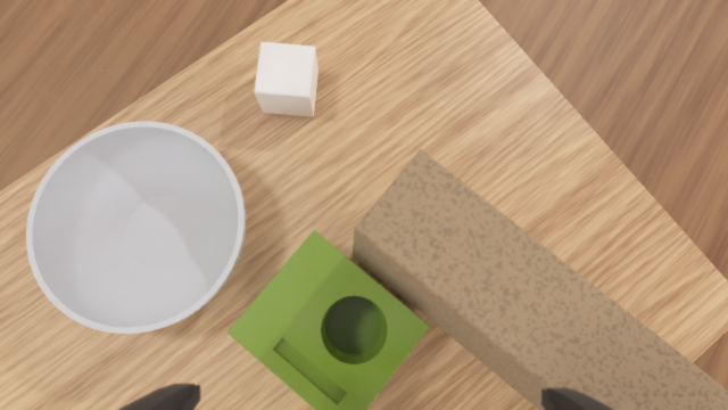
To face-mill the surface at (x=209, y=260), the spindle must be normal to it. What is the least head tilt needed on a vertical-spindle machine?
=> 34 deg
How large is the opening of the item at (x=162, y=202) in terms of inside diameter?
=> 0.110 m
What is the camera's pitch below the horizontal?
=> 79 deg
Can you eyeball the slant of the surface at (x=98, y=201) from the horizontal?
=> 37 deg
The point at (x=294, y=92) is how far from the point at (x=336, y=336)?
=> 0.146 m
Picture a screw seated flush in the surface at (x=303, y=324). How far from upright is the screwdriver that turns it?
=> 0 deg
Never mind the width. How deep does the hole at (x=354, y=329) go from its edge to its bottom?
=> 0.042 m
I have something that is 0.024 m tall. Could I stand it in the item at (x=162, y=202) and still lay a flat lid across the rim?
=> Yes
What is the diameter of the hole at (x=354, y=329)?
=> 0.034 m
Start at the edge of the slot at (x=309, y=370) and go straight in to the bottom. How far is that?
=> 0.003 m
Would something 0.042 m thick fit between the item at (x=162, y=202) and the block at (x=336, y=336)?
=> No
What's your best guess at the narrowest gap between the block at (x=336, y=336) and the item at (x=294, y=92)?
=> 0.082 m
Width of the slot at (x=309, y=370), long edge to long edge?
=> 0.008 m
